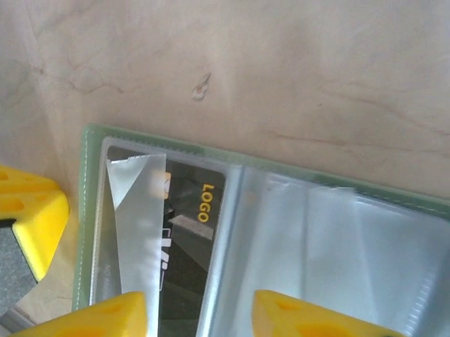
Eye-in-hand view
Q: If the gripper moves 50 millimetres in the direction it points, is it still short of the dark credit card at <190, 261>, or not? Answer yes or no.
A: No.
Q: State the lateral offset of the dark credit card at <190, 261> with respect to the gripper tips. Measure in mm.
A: Left 3 millimetres.
